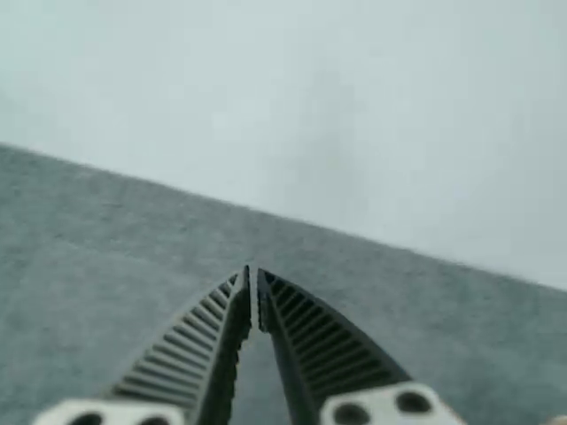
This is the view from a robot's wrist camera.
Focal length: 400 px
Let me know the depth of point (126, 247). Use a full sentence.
Point (126, 247) sits 40.7 cm from the camera.

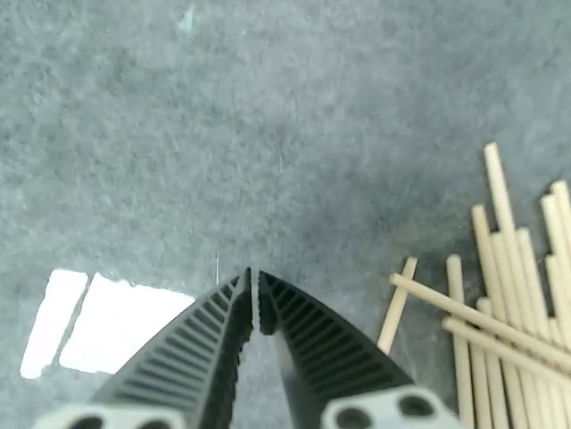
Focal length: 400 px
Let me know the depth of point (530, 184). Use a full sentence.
Point (530, 184) sits 17.8 cm from the camera.

